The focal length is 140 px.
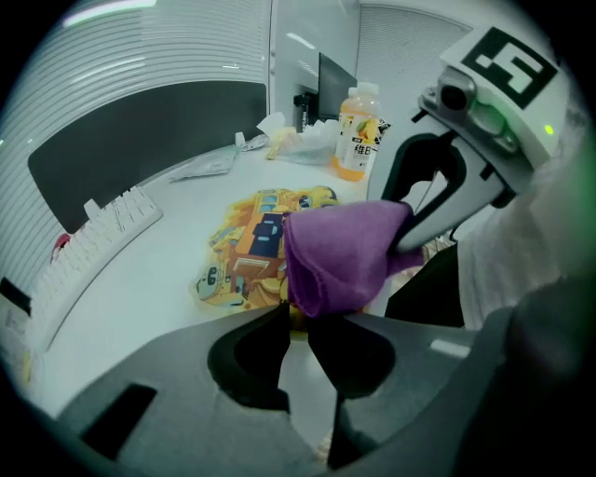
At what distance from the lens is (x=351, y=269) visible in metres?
0.080

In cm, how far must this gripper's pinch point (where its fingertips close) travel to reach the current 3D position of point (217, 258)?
10.7

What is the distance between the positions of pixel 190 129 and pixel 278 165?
12.79 inches

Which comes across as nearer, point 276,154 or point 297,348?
point 297,348

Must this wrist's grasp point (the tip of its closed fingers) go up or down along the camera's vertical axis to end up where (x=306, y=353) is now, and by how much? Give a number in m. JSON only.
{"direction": "down", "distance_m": 0.038}

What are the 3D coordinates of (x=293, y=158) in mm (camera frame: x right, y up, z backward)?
(-13, 218, -359)

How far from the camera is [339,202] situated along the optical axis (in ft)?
0.744

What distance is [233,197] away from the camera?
0.737 ft

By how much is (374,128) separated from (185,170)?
47.4cm

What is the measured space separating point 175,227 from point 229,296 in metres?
0.149

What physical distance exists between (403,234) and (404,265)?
0.106 ft

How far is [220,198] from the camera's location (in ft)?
0.728

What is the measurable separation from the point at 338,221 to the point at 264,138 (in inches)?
20.92

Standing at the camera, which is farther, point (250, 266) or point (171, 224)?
point (171, 224)

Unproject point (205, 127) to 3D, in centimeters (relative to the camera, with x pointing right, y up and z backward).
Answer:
(-30.7, 36.5, -34.1)

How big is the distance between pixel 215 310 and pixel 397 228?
165mm

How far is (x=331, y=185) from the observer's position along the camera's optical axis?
0.271 m

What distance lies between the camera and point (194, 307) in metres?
0.105

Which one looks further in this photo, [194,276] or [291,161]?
[291,161]

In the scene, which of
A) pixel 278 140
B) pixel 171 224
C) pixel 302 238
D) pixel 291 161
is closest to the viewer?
pixel 302 238

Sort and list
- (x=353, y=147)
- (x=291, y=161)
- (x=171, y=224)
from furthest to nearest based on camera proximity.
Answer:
(x=291, y=161), (x=353, y=147), (x=171, y=224)

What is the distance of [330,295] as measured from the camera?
68mm

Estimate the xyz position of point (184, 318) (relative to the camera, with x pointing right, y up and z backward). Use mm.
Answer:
(-103, -74, -97)

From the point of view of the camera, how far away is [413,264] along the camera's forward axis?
105mm

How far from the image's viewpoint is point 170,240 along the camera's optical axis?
153 mm

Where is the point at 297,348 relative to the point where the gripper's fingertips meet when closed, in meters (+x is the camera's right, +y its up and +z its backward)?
(-0.009, -0.035, 0.016)

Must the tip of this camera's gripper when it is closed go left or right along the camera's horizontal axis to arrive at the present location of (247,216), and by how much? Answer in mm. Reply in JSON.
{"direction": "left", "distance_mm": 81}
